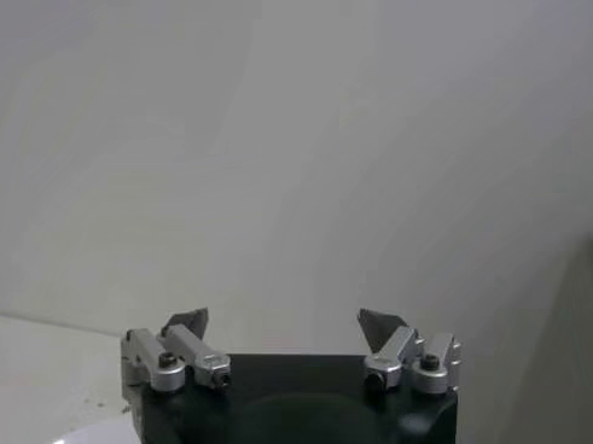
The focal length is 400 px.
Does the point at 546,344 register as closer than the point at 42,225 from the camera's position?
No

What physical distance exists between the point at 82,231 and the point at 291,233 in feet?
0.976

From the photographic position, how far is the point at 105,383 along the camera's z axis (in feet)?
1.491

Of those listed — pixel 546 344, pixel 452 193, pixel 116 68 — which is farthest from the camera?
pixel 546 344

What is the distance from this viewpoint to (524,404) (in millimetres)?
623

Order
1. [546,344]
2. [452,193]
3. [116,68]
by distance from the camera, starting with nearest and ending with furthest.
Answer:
[116,68] → [452,193] → [546,344]

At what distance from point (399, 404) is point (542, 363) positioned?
0.595 m

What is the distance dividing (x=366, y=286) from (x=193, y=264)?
0.819 ft

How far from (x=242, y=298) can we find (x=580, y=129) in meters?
0.511

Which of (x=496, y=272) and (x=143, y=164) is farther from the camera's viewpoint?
(x=496, y=272)

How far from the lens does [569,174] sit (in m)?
0.561

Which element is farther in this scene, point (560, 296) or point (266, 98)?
point (560, 296)

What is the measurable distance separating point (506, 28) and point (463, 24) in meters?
0.055

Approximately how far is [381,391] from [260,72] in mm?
457

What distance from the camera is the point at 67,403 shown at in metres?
0.407

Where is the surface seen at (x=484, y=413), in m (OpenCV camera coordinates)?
(0.287, 0.293, 0.624)

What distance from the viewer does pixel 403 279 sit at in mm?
577

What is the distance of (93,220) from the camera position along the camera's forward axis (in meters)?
0.538

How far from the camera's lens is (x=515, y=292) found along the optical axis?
0.589 meters

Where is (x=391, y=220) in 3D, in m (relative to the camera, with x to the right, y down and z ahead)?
(0.131, -0.002, 0.560)

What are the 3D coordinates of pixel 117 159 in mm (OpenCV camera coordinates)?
(-247, -86, 527)

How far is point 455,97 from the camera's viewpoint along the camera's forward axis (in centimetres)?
53.4

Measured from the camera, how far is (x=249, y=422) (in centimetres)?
12.1
